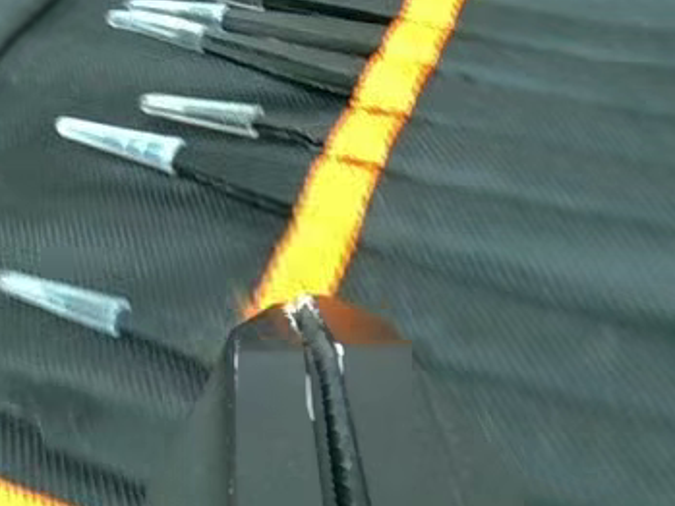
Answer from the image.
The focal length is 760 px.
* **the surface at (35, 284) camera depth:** 11.8 centimetres
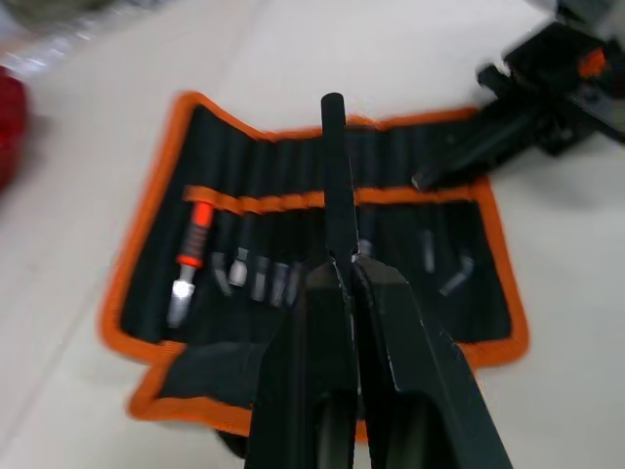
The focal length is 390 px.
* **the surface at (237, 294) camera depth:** 22.8 centimetres
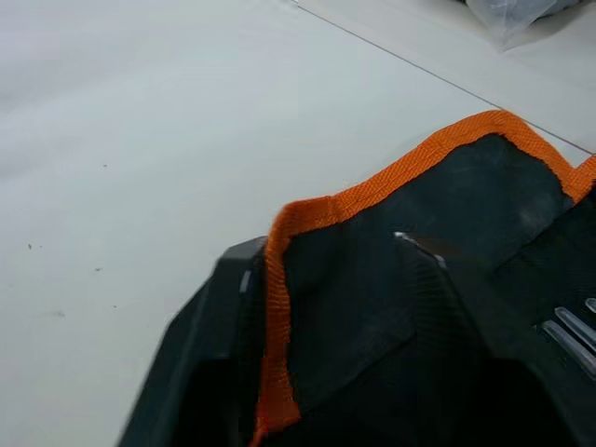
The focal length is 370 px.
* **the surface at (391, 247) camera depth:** 11.0 centimetres
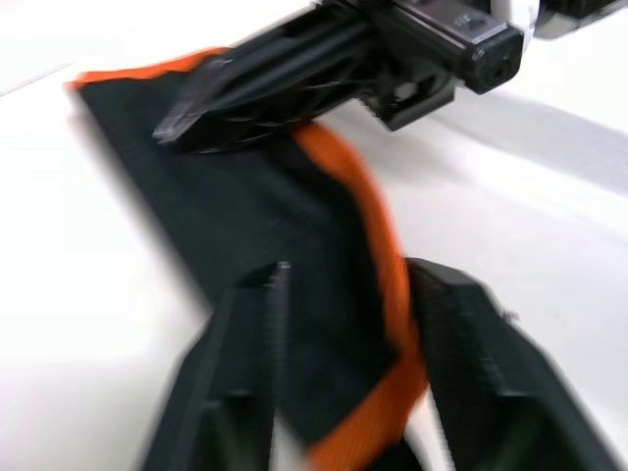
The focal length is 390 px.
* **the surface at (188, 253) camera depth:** 12.1 centimetres
